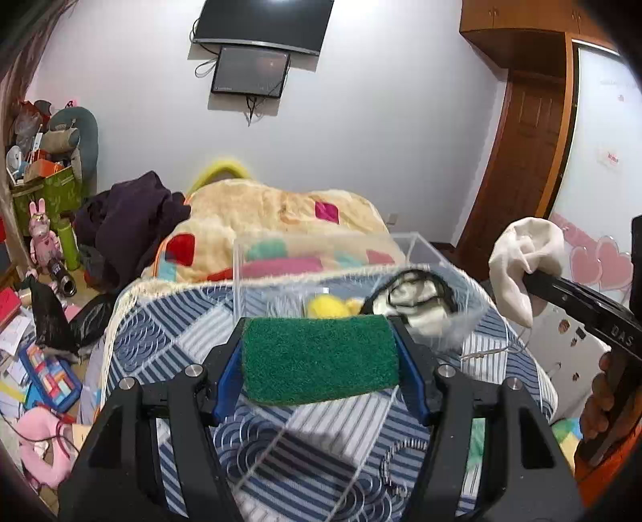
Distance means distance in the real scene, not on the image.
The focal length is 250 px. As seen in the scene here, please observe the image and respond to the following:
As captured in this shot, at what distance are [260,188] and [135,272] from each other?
0.47m

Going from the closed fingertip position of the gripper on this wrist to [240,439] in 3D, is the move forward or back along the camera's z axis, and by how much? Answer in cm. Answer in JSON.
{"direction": "forward", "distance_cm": 2.7}

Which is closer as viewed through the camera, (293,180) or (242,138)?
(242,138)

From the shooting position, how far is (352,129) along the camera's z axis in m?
1.44

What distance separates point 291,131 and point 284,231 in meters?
0.97

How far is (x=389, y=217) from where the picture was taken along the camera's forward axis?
193.0 centimetres

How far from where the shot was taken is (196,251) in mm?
539

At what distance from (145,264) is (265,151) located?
109.6 cm

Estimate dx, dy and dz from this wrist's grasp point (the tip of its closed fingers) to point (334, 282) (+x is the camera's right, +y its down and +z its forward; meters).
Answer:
(0.019, -0.003, 0.212)

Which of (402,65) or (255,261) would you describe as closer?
(255,261)

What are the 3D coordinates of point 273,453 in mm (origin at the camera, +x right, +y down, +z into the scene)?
(-39, 158, 153)

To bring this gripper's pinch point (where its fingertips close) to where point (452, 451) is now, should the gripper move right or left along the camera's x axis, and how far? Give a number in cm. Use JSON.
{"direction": "right", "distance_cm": 3.3}

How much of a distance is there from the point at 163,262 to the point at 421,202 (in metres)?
1.96

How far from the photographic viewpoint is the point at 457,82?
1383 millimetres

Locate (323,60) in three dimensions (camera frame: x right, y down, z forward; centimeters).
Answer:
(1.2, -119.4, 112.5)

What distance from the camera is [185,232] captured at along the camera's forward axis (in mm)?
557

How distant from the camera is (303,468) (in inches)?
5.69

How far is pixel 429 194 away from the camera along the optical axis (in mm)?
1923

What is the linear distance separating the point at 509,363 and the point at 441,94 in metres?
1.97

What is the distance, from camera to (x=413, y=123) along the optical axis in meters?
1.52

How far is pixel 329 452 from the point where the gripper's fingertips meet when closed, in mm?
129

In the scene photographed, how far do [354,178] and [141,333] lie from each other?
1635 mm

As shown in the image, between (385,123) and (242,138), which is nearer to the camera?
(242,138)

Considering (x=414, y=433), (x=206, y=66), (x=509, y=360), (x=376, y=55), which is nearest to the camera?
(x=414, y=433)

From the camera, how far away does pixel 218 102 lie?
1105 millimetres

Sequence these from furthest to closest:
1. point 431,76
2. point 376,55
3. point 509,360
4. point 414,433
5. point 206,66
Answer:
point 431,76 > point 376,55 > point 206,66 > point 509,360 > point 414,433

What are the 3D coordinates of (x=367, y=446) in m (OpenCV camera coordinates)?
(0.040, 0.161, 0.166)
